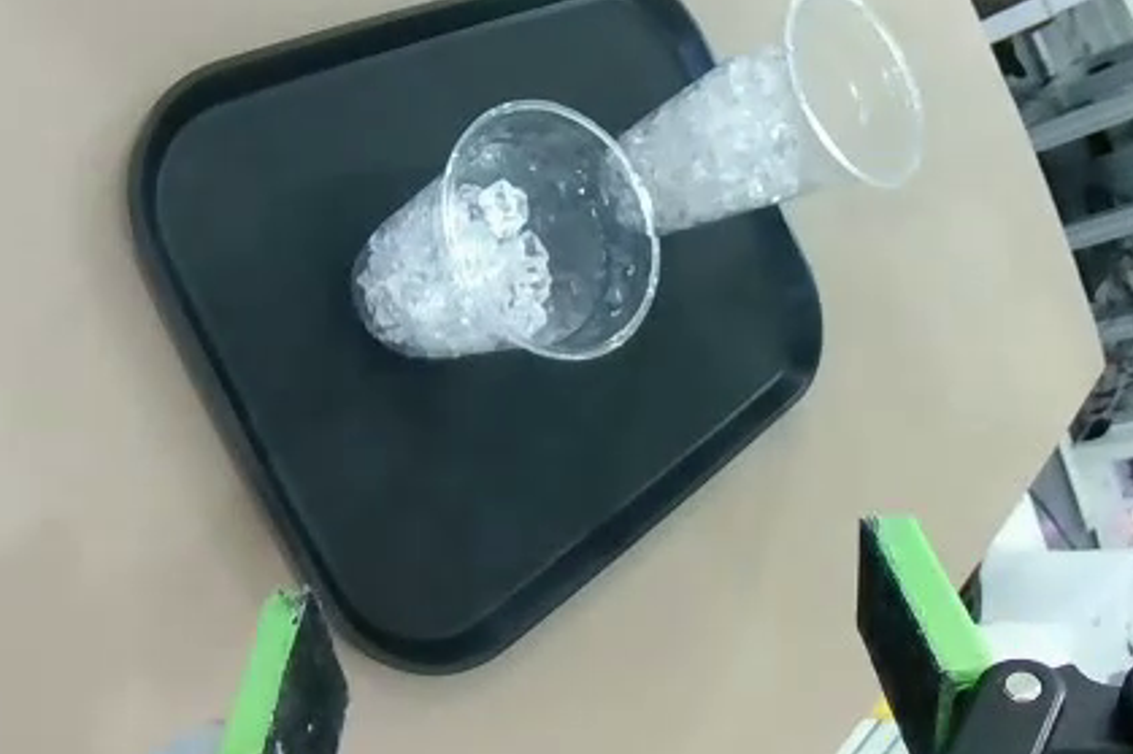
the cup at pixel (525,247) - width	4.2 in
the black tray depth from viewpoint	16.4 in
